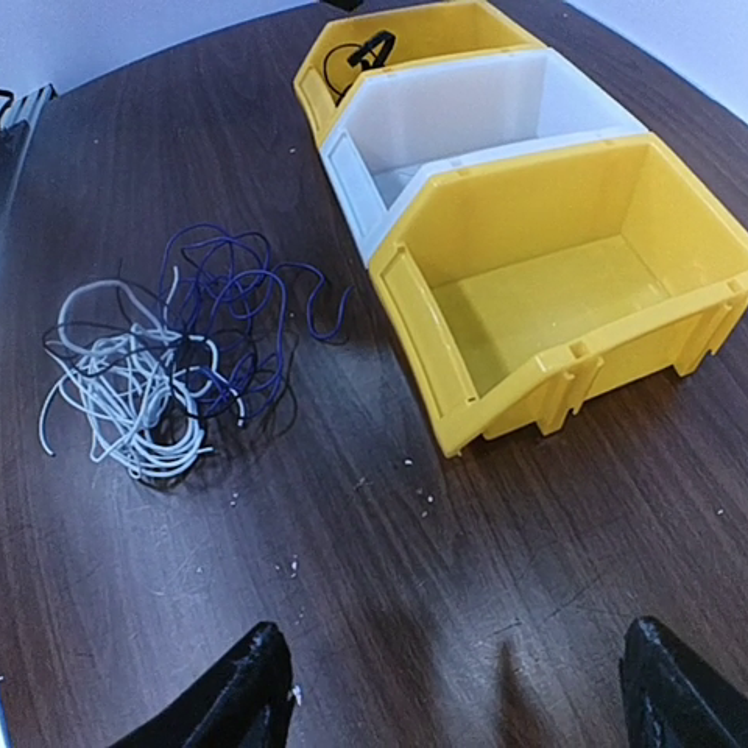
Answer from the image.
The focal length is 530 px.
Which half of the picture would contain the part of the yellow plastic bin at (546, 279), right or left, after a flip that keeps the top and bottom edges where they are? Left
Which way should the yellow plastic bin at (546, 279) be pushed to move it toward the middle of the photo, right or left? Left
